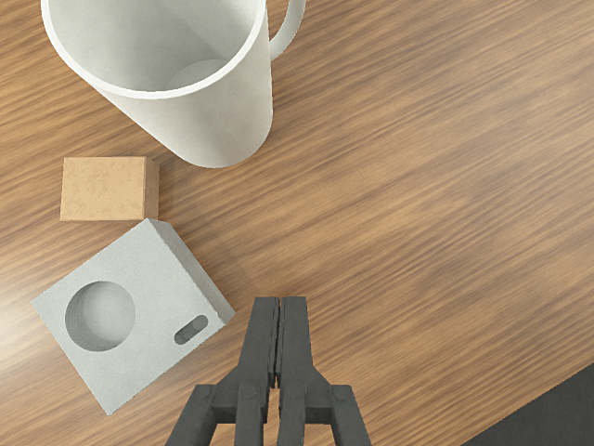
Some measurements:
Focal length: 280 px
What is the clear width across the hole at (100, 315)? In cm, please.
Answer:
4 centimetres
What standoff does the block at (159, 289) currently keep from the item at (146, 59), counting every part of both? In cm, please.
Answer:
4 centimetres
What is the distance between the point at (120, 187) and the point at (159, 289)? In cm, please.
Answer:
7 centimetres
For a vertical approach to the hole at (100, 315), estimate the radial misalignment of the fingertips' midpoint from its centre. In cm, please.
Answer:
10 centimetres
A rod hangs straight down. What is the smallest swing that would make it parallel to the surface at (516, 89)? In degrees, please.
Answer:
90 deg
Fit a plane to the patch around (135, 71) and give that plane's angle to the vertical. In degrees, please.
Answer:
1 deg
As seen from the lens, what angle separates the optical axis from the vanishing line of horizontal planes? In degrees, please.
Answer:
84 deg
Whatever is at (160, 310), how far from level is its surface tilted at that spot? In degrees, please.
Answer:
0 deg
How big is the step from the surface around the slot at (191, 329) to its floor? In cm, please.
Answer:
1 centimetre
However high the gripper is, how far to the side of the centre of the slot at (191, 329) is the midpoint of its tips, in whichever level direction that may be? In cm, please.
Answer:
5 centimetres
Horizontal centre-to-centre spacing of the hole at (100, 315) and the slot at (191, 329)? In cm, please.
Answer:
5 centimetres
